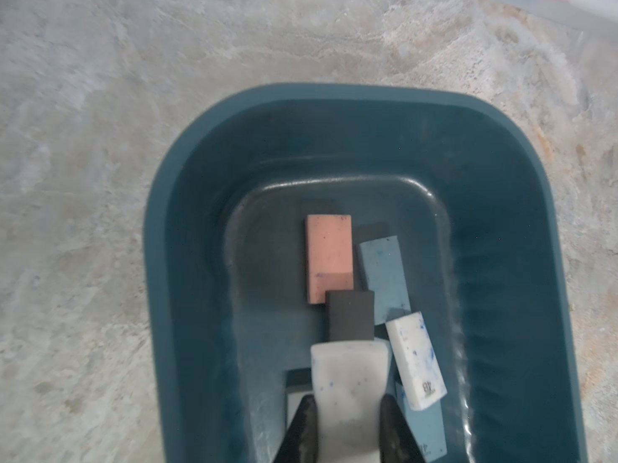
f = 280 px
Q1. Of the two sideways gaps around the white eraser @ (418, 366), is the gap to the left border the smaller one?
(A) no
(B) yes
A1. A

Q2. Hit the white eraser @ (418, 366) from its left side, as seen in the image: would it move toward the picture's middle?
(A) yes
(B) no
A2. B

